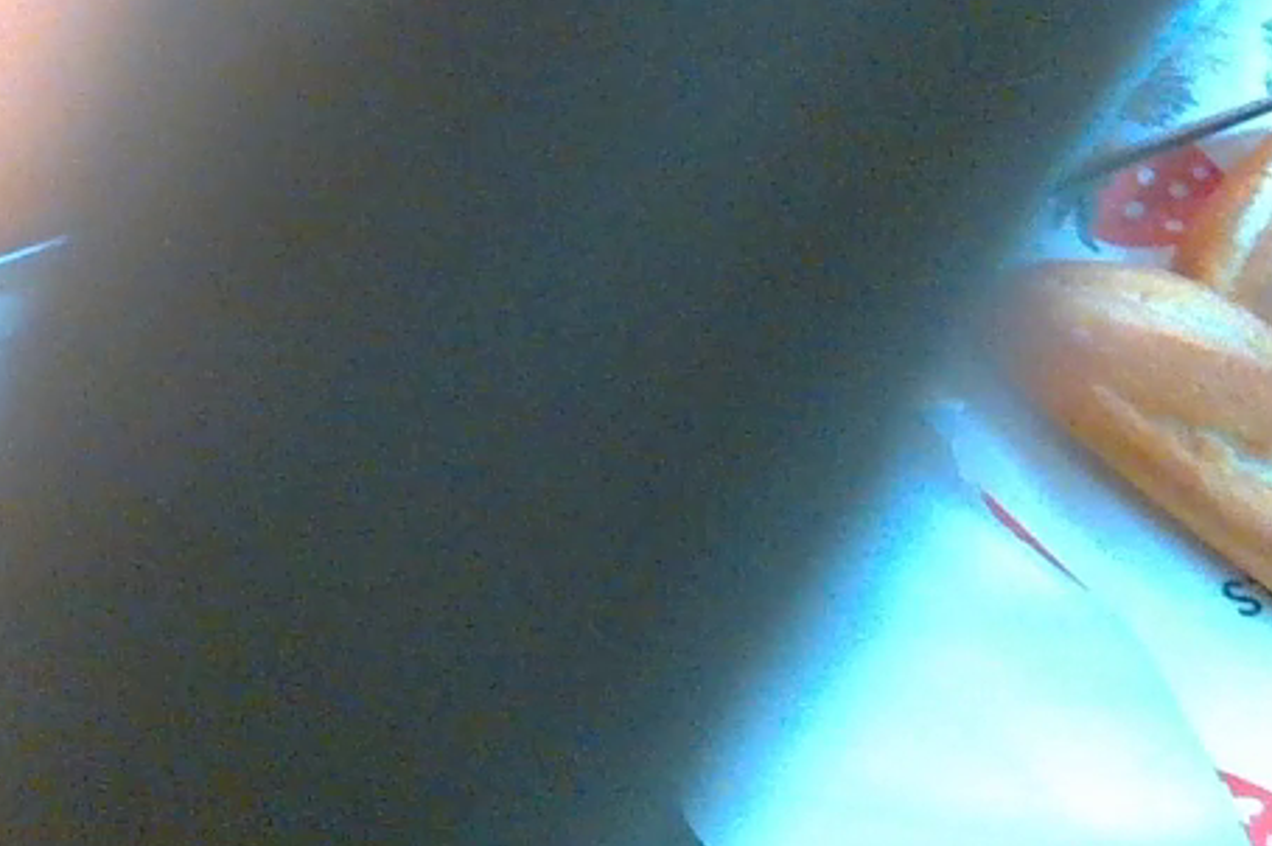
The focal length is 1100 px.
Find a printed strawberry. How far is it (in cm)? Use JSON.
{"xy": [1150, 203], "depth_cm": 42.4}
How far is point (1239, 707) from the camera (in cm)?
31.1
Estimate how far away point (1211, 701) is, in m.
0.31
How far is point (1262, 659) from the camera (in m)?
0.32
